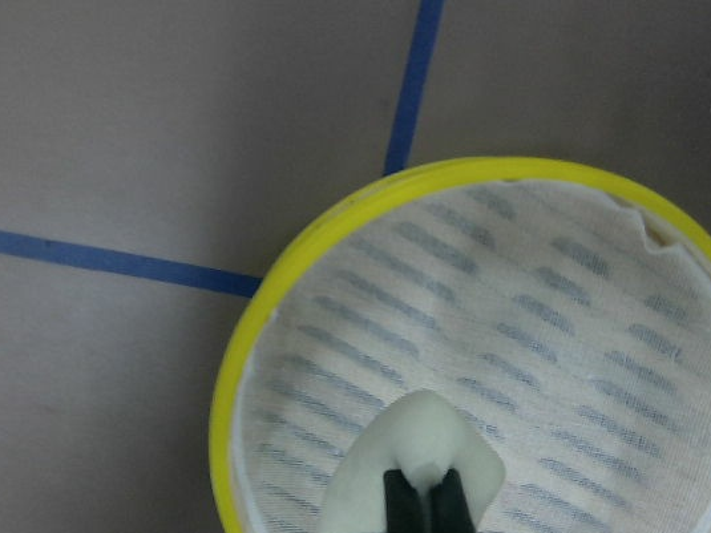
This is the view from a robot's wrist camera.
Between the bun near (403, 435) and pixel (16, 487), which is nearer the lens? The bun near (403, 435) is nearer the lens.
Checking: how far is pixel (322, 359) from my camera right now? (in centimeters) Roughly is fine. That's 26 cm.
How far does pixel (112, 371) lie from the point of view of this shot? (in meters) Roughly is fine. Depth: 0.28 m.
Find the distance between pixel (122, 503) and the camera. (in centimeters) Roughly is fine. Estimated at 29 cm.
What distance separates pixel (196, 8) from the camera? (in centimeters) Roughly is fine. The depth is 26 cm.
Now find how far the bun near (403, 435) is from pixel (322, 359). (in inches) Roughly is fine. Best guess: 4 in.
